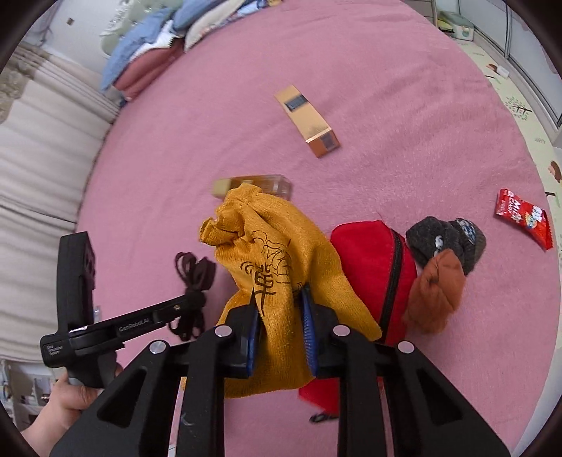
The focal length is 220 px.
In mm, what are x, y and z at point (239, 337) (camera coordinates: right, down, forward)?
(-15, 38, 75)

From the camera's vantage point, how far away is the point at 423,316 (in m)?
0.13

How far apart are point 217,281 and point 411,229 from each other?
0.796 feet

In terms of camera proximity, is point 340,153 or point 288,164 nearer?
point 340,153

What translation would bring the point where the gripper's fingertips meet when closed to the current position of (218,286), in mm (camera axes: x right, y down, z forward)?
(-84, 31, 150)

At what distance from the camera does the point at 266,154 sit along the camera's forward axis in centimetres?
29.7

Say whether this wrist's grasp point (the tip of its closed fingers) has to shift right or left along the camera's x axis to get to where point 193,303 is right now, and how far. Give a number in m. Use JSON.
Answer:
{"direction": "left", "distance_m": 0.091}

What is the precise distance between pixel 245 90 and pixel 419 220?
405 mm

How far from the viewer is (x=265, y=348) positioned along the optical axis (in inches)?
3.31

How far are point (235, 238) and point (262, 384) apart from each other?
79 millimetres

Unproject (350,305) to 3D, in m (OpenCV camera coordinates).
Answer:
(0.039, 0.038, 0.110)

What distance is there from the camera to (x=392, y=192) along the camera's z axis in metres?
0.21

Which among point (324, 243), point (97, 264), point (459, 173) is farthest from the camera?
point (97, 264)

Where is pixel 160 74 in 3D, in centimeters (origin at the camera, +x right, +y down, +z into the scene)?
(-73.9, -100.1, 89.6)

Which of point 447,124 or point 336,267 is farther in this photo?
point 447,124

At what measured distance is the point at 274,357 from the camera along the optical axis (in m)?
0.08

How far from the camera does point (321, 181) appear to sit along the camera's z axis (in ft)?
0.81

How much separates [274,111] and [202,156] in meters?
0.16

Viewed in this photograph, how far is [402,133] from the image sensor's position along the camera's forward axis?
0.699 feet

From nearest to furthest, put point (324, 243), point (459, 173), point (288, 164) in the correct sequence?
1. point (324, 243)
2. point (459, 173)
3. point (288, 164)

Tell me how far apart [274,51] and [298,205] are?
42.9 cm

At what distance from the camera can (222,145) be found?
0.35 m

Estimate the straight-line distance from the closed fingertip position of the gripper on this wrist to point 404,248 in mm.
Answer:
118

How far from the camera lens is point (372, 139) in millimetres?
229

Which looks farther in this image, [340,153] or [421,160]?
[340,153]

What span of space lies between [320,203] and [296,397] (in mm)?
226

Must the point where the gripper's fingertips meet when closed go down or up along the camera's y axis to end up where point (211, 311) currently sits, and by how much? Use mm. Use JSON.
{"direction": "down", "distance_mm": 67}
